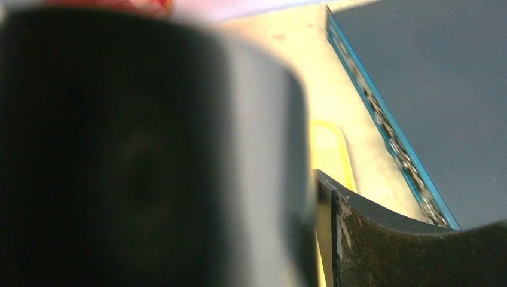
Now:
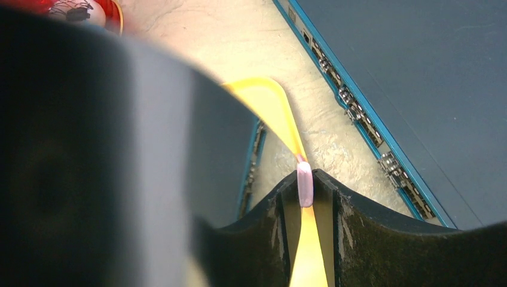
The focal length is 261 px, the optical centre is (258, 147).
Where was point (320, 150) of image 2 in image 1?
[369, 189]
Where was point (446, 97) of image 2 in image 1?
[486, 160]
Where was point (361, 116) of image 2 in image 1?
[408, 165]
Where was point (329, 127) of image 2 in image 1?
[379, 171]
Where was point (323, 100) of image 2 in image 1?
[375, 147]
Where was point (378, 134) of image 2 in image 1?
[421, 181]
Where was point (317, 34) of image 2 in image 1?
[377, 93]
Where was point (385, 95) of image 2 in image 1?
[431, 151]
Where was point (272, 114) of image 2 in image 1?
[330, 152]
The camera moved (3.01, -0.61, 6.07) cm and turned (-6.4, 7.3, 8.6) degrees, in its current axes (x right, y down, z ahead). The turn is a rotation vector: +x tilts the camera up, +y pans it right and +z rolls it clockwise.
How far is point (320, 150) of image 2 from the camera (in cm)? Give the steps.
Match in image 1: (369, 189)
Lens distortion: small
With the camera's turn undone = (369, 189) rotated by (6.4, -7.3, -8.6) degrees = (333, 145)
Parallax in x = 333 − 320 = 13 px
Pixels from centre = 333 − 258 = 75 px
Depth = (focal length × move right − pixels from centre × move ahead) / parallax = (261 × 3.01 − 75 × 6.07) / 13 = (785.61 − 455.25) / 13 = 330.36 / 13 = 25.4 cm
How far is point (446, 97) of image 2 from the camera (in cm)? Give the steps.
Match in image 1: (486, 160)
Lens distortion: small
With the camera's turn undone = (486, 160) rotated by (6.4, -7.3, -8.6) degrees = (432, 102)
Parallax in x = 432 − 446 = -14 px
Pixels from centre = 432 − 258 = 174 px
Depth = (focal length × move right − pixels from centre × move ahead) / parallax = (261 × 3.01 − 174 × 6.07) / (-14) = (785.61 − 1056.18) / (-14) = -270.57 / (-14) = 19.3 cm
